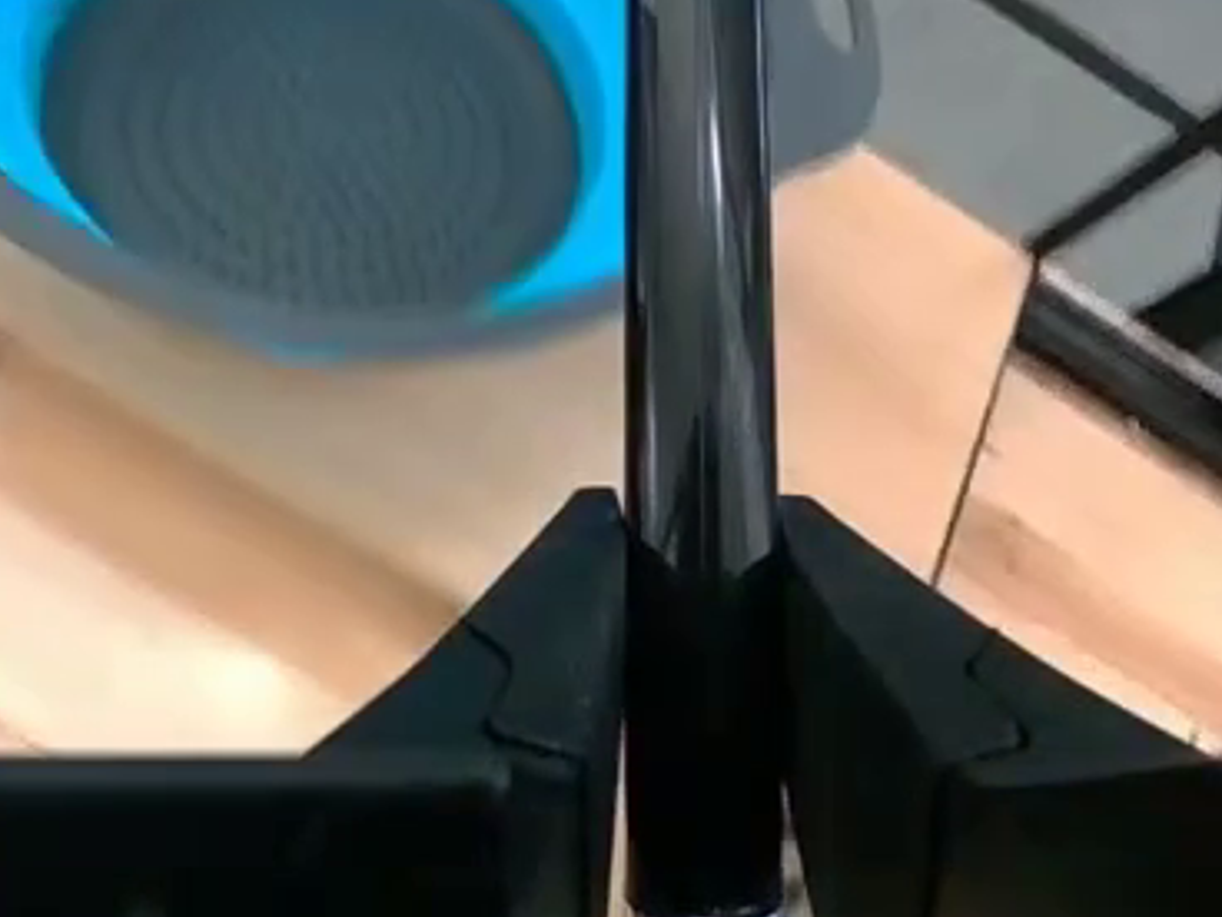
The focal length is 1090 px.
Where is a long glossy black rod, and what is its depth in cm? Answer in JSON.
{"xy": [705, 769], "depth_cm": 8.6}
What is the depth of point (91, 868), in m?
0.037
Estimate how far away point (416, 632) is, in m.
0.297
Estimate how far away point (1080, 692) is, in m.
0.066
